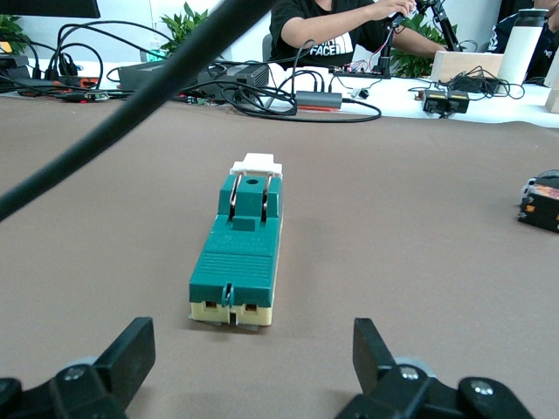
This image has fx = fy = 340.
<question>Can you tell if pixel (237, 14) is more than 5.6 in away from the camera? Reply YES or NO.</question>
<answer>NO</answer>
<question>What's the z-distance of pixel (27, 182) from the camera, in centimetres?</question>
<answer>~12.3 cm</answer>
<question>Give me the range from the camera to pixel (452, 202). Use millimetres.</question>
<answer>~334 mm</answer>
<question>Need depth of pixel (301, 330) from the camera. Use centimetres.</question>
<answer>~18.8 cm</answer>
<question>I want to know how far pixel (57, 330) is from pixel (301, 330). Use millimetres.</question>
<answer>~133 mm</answer>
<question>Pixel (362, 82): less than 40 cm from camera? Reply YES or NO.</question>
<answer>NO</answer>
